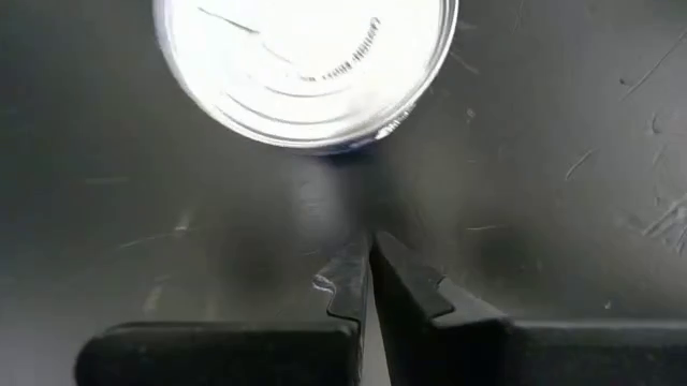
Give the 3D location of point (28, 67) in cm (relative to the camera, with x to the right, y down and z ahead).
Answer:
(-12.5, -4.9, 13.8)

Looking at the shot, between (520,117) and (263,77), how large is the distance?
8.8 cm

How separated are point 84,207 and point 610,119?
0.196 metres

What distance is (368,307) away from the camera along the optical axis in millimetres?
124

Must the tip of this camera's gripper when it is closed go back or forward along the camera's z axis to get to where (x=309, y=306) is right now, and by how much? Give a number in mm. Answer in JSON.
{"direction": "back", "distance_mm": 46}

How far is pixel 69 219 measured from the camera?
0.136m

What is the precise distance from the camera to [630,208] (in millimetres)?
119

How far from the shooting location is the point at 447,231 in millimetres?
124

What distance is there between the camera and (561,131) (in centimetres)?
12.1

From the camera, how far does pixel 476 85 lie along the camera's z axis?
0.123 metres

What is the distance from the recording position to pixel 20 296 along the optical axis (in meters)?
0.138

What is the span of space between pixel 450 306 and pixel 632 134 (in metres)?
0.106

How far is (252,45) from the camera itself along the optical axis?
0.332 ft

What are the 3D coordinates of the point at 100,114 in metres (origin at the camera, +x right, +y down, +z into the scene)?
(-0.094, -0.030, 0.135)

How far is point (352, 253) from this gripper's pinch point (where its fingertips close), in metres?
0.022

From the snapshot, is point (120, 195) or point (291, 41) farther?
point (120, 195)

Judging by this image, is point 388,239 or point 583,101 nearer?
point 388,239

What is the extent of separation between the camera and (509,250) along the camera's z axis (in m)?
0.122

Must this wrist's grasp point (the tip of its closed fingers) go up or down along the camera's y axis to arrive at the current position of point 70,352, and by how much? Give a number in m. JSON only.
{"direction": "down", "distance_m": 0.045}

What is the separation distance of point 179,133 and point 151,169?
0.018 m

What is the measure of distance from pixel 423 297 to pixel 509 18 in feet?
0.355

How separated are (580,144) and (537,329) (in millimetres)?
110

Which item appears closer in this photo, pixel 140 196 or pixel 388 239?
pixel 388 239

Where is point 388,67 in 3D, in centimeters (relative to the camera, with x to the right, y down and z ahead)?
(1.3, -3.5, 9.8)

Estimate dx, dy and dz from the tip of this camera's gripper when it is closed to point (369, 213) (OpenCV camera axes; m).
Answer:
(-0.001, -0.010, 0.017)
